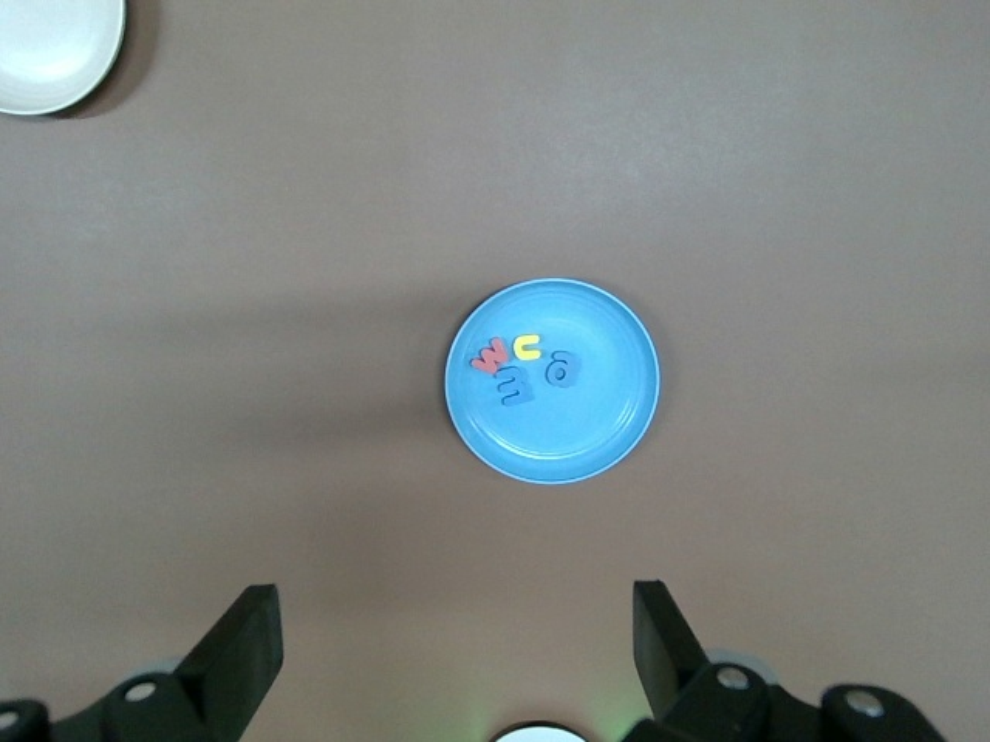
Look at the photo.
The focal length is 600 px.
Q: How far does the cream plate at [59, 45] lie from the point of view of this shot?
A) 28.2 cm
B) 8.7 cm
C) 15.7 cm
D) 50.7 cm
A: D)
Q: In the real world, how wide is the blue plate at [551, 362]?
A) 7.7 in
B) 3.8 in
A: A)
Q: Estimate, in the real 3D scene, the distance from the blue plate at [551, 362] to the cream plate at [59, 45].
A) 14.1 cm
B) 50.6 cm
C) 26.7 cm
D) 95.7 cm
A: B)
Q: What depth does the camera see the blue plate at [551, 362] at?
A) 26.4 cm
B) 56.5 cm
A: B)
